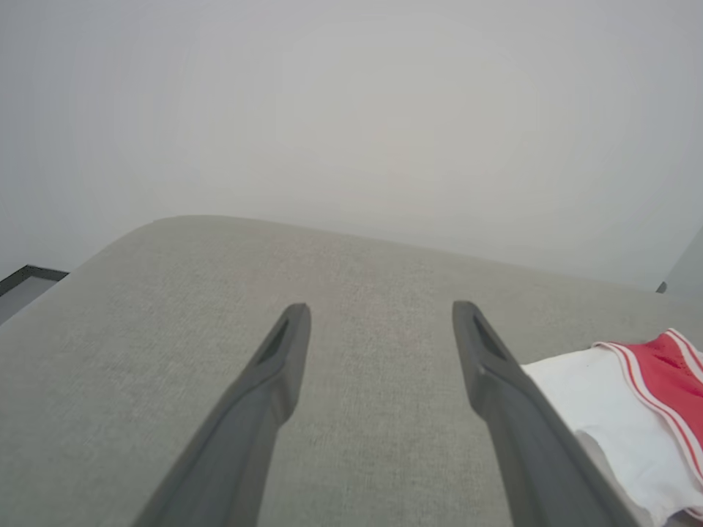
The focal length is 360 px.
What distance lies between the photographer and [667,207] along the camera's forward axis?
58.8cm

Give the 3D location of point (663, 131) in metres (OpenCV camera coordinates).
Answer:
(0.500, -0.213, 0.521)

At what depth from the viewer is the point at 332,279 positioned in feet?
1.153

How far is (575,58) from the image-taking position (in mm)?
486

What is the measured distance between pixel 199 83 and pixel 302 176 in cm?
21.4

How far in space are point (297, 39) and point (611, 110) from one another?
0.493m

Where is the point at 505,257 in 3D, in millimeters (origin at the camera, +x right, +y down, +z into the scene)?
(300, -11, 685)

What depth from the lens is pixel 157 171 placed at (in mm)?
689

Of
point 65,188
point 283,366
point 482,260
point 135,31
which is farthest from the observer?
point 65,188

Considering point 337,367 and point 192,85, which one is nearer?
point 337,367

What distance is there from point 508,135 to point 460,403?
47.4 centimetres

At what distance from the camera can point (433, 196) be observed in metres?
0.637

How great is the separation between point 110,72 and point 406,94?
0.479m

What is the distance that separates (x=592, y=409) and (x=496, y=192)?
453mm

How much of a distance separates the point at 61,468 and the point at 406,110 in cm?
55.9

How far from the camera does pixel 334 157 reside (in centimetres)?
62.3

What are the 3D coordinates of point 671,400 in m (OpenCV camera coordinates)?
(0.233, 0.101, 0.240)

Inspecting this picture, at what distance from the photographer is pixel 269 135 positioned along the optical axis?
61.9cm

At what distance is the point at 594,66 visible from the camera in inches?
19.19

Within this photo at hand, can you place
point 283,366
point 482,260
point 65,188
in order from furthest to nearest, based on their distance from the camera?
point 65,188 → point 482,260 → point 283,366

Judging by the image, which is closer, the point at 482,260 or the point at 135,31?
the point at 482,260

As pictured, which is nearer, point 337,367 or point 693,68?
point 337,367

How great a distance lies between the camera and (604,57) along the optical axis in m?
0.478
